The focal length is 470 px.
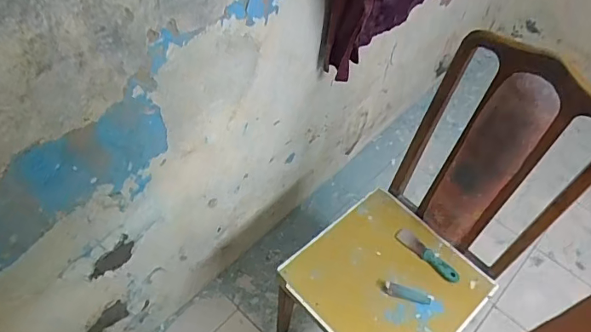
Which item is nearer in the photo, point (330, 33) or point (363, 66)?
point (330, 33)

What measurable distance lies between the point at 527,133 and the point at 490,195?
0.677 ft

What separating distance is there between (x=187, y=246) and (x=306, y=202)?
50.5 centimetres

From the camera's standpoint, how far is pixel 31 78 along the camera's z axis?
0.648 m

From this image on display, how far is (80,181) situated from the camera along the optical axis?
83.0 cm

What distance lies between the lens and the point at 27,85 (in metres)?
0.649

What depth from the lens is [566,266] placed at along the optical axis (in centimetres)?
168.0

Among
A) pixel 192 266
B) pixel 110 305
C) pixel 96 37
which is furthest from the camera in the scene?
pixel 192 266

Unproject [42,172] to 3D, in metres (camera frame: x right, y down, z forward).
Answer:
(-0.405, 0.010, 0.759)

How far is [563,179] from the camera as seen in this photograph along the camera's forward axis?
5.778 ft

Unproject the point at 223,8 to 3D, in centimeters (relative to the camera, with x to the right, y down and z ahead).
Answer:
(-12.5, -27.5, 82.6)

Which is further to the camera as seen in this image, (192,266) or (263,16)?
(192,266)

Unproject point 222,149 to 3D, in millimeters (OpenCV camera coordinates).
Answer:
(-170, -39, 1109)

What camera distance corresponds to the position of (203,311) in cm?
147.9

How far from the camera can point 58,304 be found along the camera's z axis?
99.4cm

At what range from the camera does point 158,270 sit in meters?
1.215

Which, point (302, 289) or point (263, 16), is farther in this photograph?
point (302, 289)

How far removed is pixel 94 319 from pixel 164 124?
0.545m

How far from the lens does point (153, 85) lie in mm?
815

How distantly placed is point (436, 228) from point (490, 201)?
18.1 centimetres

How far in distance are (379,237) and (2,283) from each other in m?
0.826

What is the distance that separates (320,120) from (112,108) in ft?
2.433

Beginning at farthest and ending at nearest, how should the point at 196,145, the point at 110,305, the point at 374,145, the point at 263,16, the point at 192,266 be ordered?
the point at 374,145 > the point at 192,266 > the point at 110,305 > the point at 196,145 > the point at 263,16
